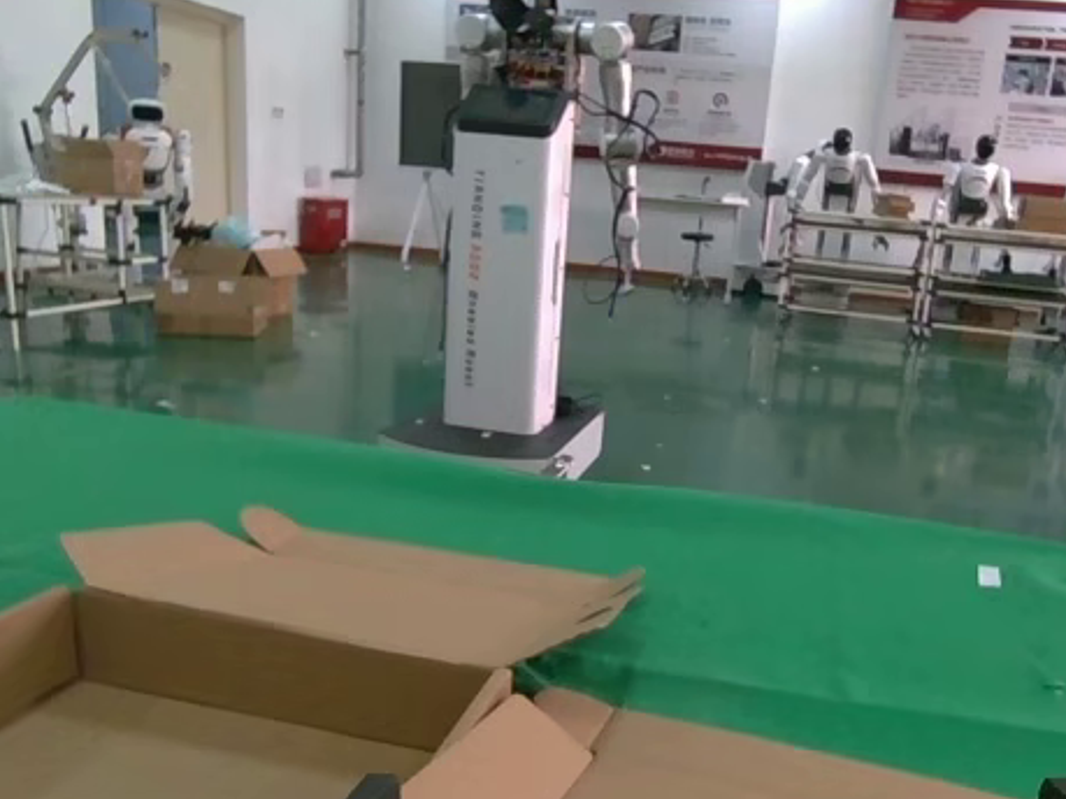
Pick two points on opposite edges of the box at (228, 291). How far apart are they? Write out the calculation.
Physical size ≈ 70.6 cm
Endpoints: (156, 289), (293, 293)
Size in the image = sqrt((293 - 156)^2 + (293 - 289)^2) = 137 px
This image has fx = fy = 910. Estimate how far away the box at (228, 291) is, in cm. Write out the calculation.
Distance = focal length * physical size / size in the image = 910 * 70.6 / 137 = 468.9 cm
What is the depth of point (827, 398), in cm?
441.0
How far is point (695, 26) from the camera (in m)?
6.43
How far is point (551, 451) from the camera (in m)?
2.54
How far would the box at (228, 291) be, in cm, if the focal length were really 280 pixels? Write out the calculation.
Distance = focal length * physical size / size in the image = 280 * 70.6 / 137 = 144.3 cm
